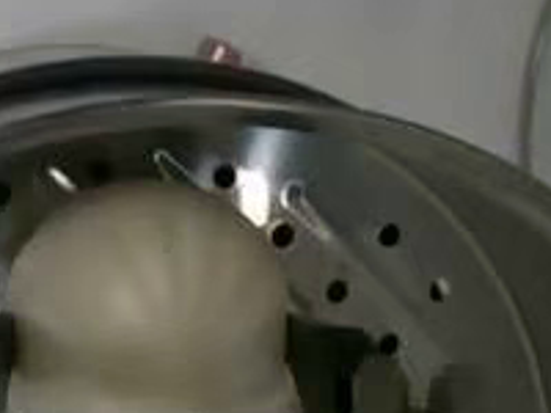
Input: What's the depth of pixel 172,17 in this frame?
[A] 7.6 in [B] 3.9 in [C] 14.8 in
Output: [C]
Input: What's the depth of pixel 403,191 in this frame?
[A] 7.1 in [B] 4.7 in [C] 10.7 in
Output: [C]
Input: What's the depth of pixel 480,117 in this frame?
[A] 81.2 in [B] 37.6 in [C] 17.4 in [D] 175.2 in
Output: [C]
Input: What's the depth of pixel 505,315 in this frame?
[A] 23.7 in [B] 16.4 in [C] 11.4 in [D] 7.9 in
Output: [C]
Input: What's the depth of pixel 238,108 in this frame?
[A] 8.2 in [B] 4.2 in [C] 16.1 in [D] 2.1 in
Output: [A]
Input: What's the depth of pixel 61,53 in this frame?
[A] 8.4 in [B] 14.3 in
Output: [B]
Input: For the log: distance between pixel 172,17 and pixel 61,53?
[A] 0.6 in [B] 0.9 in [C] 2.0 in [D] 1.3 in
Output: [C]
